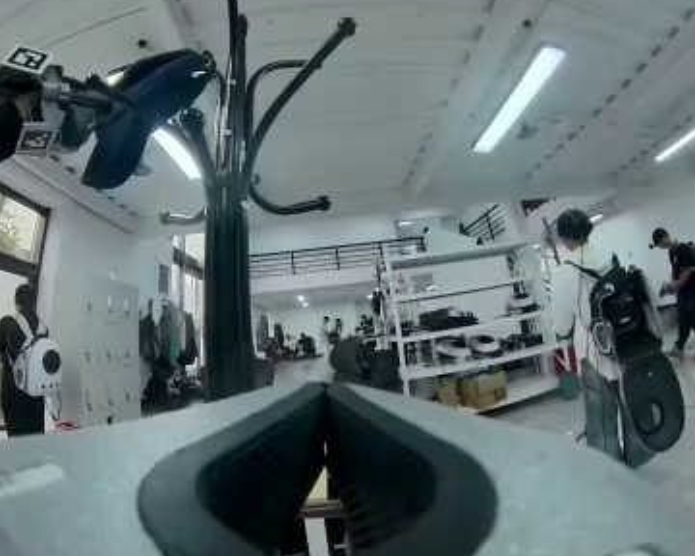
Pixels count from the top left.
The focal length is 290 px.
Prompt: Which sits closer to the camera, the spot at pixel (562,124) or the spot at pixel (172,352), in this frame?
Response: The spot at pixel (562,124)

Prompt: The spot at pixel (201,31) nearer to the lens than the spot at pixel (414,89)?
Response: Yes

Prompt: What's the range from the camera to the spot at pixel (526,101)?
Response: About 1.69m

